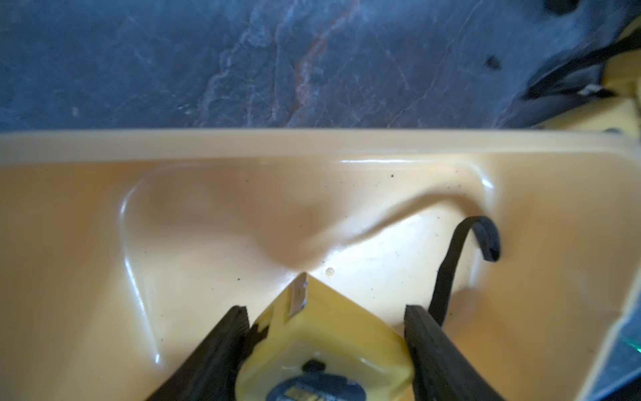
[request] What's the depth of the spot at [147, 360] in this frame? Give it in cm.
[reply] about 12.7 cm
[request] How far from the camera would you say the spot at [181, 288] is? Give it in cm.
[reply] about 12.5 cm
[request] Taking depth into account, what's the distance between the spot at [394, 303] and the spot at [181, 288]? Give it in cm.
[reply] about 13.5 cm
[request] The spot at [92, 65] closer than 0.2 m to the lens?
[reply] yes
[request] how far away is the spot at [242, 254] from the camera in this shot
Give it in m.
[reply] about 0.126 m
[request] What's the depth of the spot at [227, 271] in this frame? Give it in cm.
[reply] about 12.7 cm
